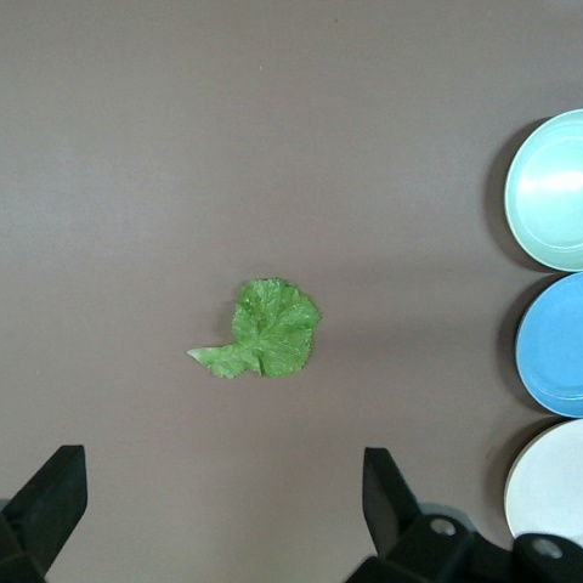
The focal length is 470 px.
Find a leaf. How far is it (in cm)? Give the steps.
Position in the image: (276, 321)
Opposite edges: (230, 377), (300, 291)
Apparent size = √((300 - 230)² + (377 - 291)²) = 111 px
Physical size ≈ 14.3 cm
Distance from the camera = focal length · physical size / apparent size = 470 · 14.3 / 111 = 60.5 cm
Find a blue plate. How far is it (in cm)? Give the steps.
Position in the image: (578, 334)
Opposite edges: (577, 273), (577, 417)
Apparent size = 417 - 273 = 144 px
Physical size ≈ 19.6 cm
Distance from the camera = focal length · physical size / apparent size = 470 · 19.6 / 144 = 64.0 cm
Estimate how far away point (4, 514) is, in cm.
11.7
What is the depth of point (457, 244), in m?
0.609
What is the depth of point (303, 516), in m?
0.655
